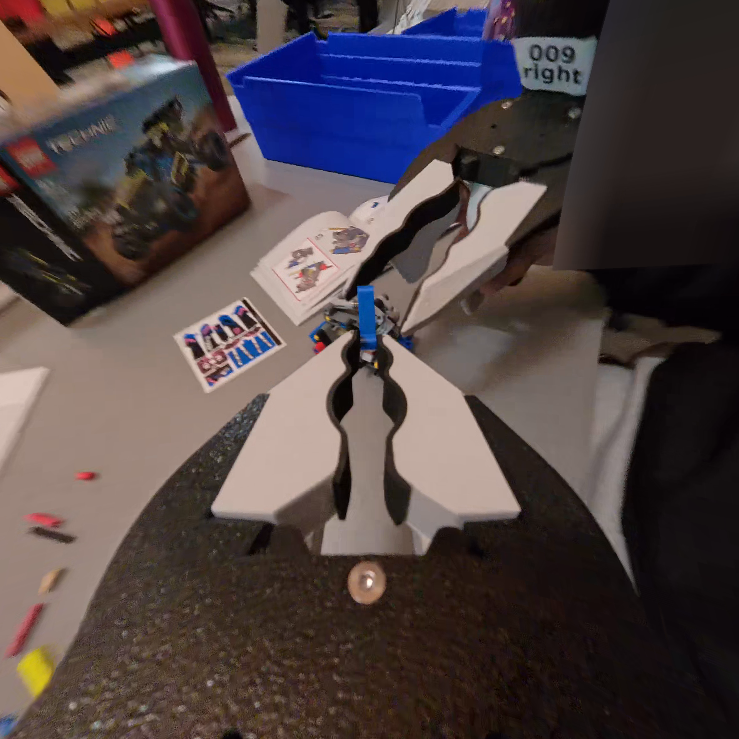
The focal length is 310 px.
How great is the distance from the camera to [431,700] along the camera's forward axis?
39 mm

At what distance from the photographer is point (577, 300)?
0.292m

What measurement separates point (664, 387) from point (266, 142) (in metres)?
0.573

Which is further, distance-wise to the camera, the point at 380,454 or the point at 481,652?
the point at 380,454

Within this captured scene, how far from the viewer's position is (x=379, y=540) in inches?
7.75

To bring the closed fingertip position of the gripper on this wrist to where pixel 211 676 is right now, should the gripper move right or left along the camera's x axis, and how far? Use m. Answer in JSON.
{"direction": "left", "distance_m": 0.021}

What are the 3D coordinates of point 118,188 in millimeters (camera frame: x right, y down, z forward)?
(-238, -172, 294)

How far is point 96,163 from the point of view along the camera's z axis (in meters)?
0.274

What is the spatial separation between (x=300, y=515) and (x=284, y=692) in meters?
0.029

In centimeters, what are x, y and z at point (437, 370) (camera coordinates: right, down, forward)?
(5.8, 0.0, 26.2)

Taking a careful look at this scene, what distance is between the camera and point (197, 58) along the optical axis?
486mm

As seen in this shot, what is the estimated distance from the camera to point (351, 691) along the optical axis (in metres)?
0.040

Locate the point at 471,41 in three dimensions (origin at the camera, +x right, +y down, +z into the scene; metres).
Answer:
(0.140, -0.452, 0.428)

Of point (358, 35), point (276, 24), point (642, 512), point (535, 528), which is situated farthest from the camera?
point (276, 24)

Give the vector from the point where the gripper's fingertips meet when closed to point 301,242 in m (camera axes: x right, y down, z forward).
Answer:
(-0.075, -0.125, 0.189)

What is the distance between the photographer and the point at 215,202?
37.7 centimetres

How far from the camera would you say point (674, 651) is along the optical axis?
6.98 inches

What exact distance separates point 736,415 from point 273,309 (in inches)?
14.38

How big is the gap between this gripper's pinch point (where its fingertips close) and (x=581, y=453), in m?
0.176

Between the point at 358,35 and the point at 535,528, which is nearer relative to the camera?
the point at 535,528

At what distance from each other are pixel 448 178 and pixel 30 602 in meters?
0.363

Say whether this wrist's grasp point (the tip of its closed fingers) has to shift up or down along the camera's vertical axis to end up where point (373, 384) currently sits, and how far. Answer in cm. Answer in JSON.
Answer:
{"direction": "down", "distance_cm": 2.7}

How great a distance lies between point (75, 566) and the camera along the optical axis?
20.2 cm

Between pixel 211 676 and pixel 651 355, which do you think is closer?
pixel 211 676

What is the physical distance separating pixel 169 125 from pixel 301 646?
428mm

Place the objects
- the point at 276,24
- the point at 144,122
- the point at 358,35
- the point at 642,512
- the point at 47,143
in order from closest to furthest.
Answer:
1. the point at 642,512
2. the point at 47,143
3. the point at 144,122
4. the point at 358,35
5. the point at 276,24

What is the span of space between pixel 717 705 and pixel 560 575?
221 millimetres
